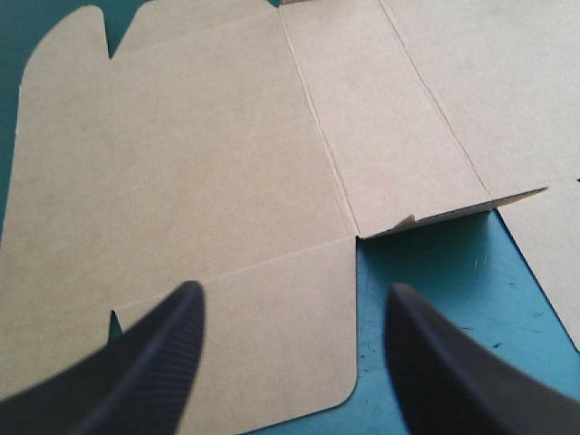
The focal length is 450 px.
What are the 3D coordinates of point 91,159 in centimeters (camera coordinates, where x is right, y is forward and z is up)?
(-17.7, 40.4, 3.4)

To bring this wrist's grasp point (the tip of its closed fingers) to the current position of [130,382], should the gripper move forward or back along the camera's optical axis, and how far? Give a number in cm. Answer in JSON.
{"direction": "back", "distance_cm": 4.9}

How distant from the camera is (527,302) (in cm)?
28.2

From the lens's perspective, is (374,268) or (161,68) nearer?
(374,268)

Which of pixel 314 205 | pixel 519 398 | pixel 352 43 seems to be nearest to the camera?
pixel 519 398

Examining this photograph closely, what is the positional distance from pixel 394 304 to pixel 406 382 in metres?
0.018

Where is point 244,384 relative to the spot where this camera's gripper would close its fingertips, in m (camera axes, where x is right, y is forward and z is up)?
(-0.029, 0.160, -0.086)

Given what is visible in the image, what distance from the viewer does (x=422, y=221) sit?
299 mm

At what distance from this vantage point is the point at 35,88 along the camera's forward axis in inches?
18.43

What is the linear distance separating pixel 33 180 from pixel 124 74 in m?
0.136

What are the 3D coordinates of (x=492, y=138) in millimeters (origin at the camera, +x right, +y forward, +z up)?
(157, 348, 45)

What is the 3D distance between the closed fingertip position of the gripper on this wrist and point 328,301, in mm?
185

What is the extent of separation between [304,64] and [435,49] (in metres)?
0.119

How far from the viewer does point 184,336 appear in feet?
0.338

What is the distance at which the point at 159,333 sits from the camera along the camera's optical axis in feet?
0.294

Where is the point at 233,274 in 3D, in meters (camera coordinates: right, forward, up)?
(-0.040, 0.323, -0.056)

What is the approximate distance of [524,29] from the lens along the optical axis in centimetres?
40.3

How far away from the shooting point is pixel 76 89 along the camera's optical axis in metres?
0.457

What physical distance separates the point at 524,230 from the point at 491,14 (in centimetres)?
22.5

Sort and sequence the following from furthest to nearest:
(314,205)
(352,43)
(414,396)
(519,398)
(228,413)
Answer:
(352,43)
(314,205)
(228,413)
(414,396)
(519,398)

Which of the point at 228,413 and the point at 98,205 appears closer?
the point at 228,413

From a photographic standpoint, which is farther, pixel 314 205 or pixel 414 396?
pixel 314 205

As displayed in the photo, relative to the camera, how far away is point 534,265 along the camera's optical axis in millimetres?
292

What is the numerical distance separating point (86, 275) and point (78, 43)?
285mm

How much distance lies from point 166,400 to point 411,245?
24.7 centimetres

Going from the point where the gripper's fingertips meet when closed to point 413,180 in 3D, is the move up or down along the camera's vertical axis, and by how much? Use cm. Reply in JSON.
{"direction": "up", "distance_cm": 4.4}

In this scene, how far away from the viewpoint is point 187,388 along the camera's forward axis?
0.109 metres
